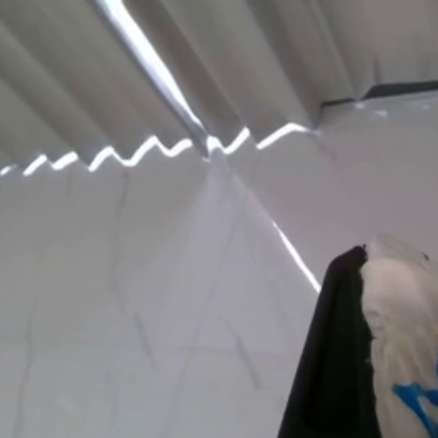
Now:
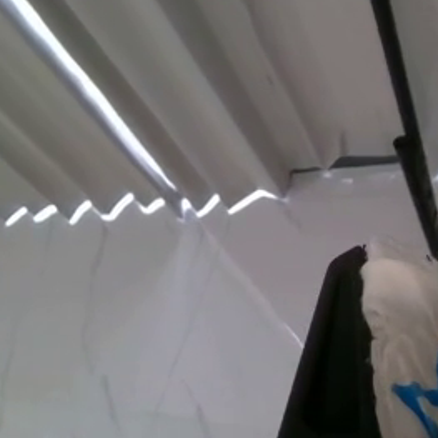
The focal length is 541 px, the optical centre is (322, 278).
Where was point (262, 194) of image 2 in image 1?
[293, 127]
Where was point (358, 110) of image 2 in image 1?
[395, 33]
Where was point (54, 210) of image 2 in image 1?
[74, 157]
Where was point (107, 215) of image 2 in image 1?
[128, 161]
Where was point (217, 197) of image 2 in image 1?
[247, 132]
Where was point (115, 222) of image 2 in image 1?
[137, 167]
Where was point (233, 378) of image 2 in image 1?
[273, 310]
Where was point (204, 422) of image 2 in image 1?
[244, 353]
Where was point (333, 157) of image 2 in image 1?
[367, 86]
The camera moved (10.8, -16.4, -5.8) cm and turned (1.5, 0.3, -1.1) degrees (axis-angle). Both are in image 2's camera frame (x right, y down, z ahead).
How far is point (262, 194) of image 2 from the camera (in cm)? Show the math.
Match in image 1: (293, 127)
Lens distortion: small
Corrected for the turn = (293, 127) rotated by (-1.5, -0.3, 1.1) degrees = (293, 142)
Shift in y = 142 - 194 = -52 px
Pixels from centre = 142 - 278 = -136 px
Depth = (focal length * move down - pixels from centre * move ahead) / shift = (541 * (-16.4) - (-136) * (-5.8)) / (-52) = (-8872.4 - 788.8) / (-52) = -9661.2 / (-52) = 185.8 cm
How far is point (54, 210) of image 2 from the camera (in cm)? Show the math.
Match in image 1: (74, 157)
Lens distortion: small
Corrected for the turn = (74, 157) rotated by (-1.5, -0.3, 1.1) degrees = (74, 167)
Shift in y = 167 - 210 = -43 px
Pixels from centre = 167 - 278 = -111 px
Depth = (focal length * move down - pixels from centre * move ahead) / shift = (541 * (-16.4) - (-111) * (-5.8)) / (-43) = (-8872.4 - 643.8) / (-43) = -9516.2 / (-43) = 221.3 cm
